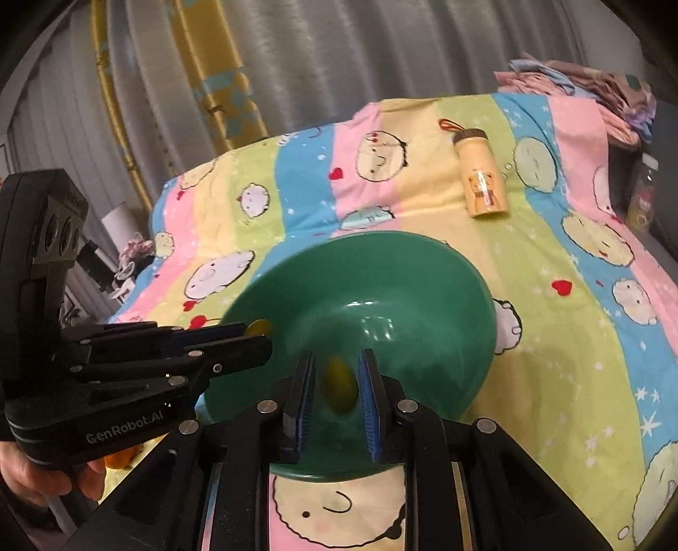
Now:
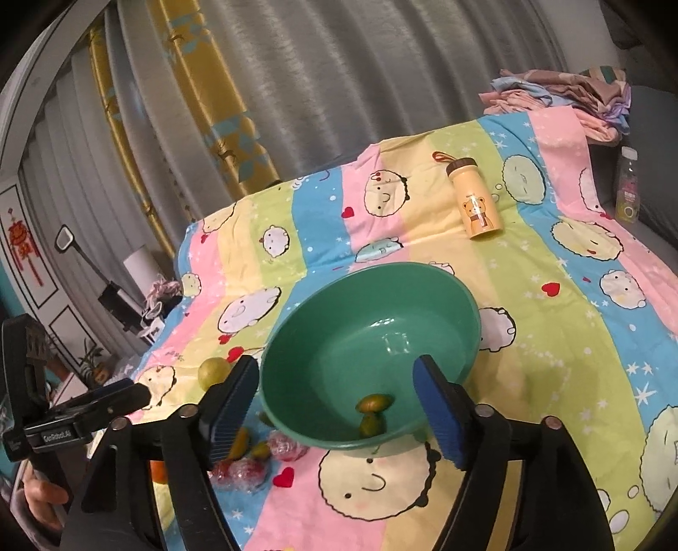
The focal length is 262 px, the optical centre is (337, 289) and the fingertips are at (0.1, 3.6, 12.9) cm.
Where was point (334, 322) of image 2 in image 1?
[307, 295]
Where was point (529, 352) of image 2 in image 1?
[537, 360]
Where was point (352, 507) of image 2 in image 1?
[310, 529]
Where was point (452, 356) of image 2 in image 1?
[447, 354]
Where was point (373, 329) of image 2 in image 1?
[352, 309]
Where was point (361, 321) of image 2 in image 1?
[340, 297]
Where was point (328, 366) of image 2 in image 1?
[295, 348]
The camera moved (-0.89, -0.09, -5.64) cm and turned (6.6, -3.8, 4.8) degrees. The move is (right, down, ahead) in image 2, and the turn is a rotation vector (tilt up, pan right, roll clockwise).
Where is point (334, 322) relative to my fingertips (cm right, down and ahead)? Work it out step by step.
Same point in image 1: (307, 295)
Lens distortion: small
Corrected for the turn = (307, 295) rotated by (-6.6, 3.8, -4.8) degrees = (326, 327)
Parallax in x = 326 - 334 = -8 px, too small to triangulate
Depth by eye ≈ 32.0 cm
Right of the camera = (x - centre x) * depth / focal length = (334 - 337) * 32.0 / 262 = -0.4 cm
Down from the camera = (y - centre y) * depth / focal length = (322 - 289) * 32.0 / 262 = 4.0 cm
From the fingertips = (right, down, depth) - fingertips = (-0.4, 4.0, 32.0) - (0.1, 3.6, 12.9) = (-0.5, 0.4, 19.1) cm
Between the fingers? no
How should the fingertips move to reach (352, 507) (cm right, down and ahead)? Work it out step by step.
Same point in image 1: (310, 529)
Lens distortion: too large to triangulate
Depth by eye ≈ 16.0 cm
Right of the camera ≈ 1.3 cm
Down from the camera ≈ 18.0 cm
From the fingertips = (right, down, depth) - fingertips = (1.3, 18.0, 16.0) - (0.1, 3.6, 12.9) = (1.2, 14.4, 3.1) cm
Between the fingers? no
